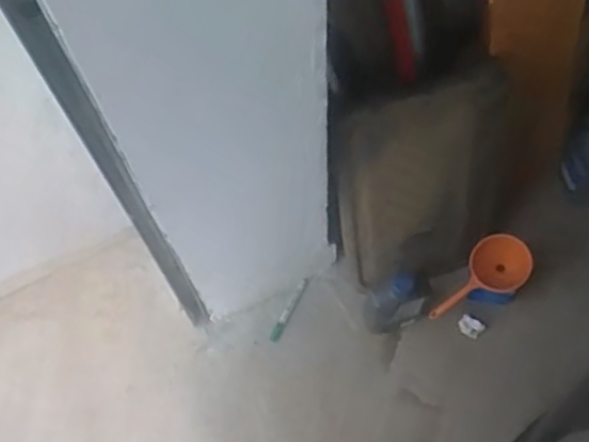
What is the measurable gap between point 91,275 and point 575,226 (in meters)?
1.04

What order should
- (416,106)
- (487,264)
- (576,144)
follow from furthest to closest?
(576,144), (487,264), (416,106)

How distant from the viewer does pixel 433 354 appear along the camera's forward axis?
4.503 ft

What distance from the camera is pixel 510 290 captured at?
1.32 metres

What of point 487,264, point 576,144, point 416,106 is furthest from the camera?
point 576,144

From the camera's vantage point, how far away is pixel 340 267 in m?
1.44

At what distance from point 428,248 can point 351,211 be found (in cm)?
16.3

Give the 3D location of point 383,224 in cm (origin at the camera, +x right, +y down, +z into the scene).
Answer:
(16.1, 0.7, 124.6)

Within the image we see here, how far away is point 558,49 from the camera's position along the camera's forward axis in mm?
1103

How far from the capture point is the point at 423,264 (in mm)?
1297

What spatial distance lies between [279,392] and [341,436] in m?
0.15

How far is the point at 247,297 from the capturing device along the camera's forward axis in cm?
139.4

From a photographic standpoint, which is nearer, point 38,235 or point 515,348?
point 515,348

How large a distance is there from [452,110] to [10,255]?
1.00m

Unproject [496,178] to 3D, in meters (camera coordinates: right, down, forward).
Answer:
(0.369, -0.077, 1.265)

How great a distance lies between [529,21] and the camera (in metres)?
1.07

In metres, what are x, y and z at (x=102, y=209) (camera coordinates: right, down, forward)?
(-0.420, -0.025, 1.503)

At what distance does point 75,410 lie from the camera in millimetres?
1413

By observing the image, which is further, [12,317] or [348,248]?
[12,317]

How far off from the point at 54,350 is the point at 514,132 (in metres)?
1.03

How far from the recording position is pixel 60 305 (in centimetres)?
148.9

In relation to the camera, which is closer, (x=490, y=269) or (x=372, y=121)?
(x=372, y=121)

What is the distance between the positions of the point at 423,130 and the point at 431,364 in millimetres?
491
